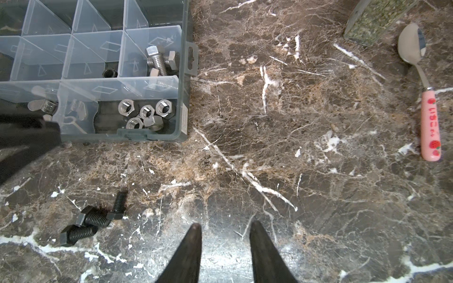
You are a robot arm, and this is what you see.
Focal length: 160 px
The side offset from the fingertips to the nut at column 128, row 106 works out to 14.7 cm left.
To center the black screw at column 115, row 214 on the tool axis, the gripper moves 13.9 cm left and 8.3 cm down.
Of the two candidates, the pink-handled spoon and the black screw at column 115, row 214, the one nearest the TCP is the black screw.
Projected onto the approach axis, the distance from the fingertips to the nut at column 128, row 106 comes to 17.8 cm.
